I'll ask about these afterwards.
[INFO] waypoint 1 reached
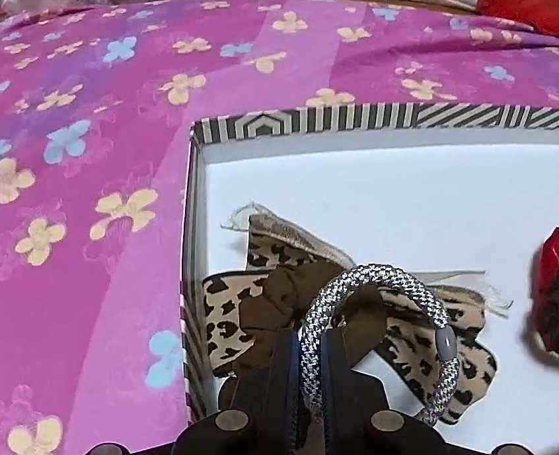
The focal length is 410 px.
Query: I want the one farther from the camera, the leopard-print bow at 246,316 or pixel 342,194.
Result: pixel 342,194
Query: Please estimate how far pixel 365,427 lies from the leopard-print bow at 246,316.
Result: about 9 cm
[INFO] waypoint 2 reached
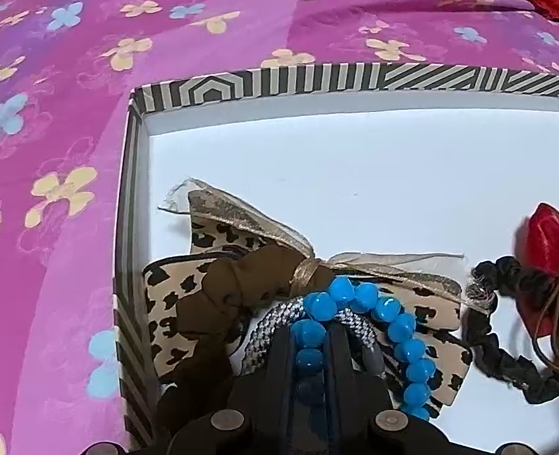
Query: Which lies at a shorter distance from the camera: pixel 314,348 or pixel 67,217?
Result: pixel 314,348
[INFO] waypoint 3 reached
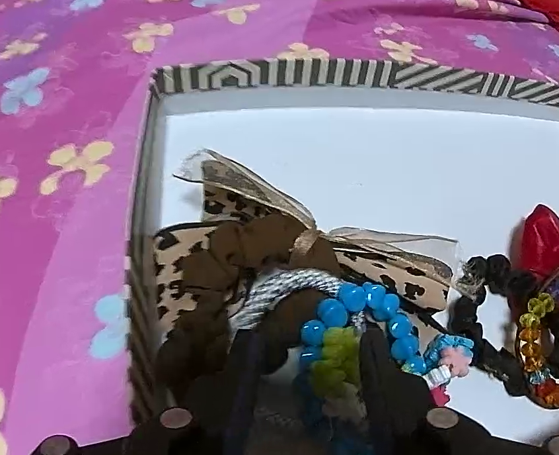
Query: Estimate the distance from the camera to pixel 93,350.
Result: about 15 cm
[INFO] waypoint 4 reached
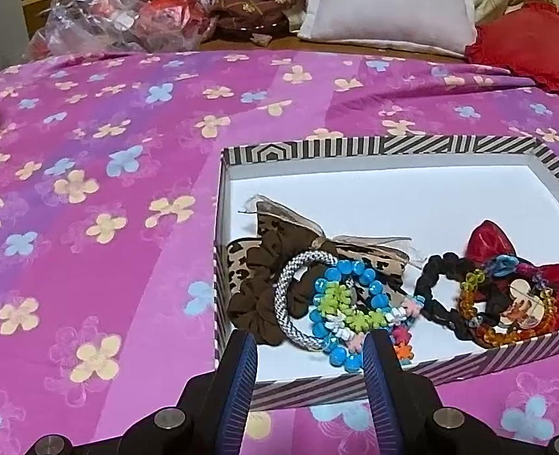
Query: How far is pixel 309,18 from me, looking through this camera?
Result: about 83 cm
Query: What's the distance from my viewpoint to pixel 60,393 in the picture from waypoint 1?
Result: about 16 cm
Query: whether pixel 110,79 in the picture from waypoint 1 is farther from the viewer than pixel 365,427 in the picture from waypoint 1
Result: yes
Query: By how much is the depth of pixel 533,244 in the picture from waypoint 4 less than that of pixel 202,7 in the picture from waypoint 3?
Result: 5 cm
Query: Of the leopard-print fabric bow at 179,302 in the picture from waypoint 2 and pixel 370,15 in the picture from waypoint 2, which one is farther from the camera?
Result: pixel 370,15 in the picture from waypoint 2
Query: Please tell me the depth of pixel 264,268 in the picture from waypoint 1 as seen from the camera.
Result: about 20 cm
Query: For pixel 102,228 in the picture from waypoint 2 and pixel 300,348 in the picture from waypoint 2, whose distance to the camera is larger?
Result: pixel 102,228 in the picture from waypoint 2
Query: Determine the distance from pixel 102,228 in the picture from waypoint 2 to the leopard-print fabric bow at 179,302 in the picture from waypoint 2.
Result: about 8 cm
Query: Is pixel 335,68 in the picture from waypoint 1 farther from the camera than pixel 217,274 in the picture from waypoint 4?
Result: yes
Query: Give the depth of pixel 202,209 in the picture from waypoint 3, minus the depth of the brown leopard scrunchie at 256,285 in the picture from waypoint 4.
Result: -5 cm
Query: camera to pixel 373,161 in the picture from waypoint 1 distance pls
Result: about 26 cm
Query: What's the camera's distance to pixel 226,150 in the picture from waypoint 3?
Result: about 22 cm
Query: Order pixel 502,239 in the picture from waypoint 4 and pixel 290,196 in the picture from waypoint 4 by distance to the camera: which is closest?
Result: pixel 502,239 in the picture from waypoint 4
